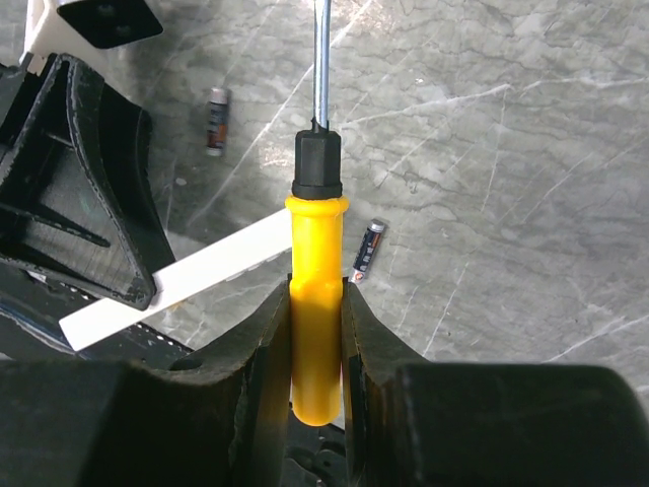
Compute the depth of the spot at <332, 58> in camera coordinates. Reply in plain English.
Measured from the camera, the spot at <332, 58> is 8.9 inches away.
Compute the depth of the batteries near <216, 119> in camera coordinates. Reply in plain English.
Measured from the camera, the batteries near <216, 119> is 10.0 inches away.
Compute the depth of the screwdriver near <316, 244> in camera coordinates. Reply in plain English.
Measured from the camera, the screwdriver near <316, 244> is 4.6 inches away.
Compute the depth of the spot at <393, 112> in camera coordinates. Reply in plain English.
Measured from the camera, the spot at <393, 112> is 8.9 inches away.
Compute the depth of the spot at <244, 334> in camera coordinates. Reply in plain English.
Measured from the camera, the spot at <244, 334> is 3.7 inches away.
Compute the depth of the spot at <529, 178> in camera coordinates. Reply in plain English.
Measured from the camera, the spot at <529, 178> is 8.6 inches away.
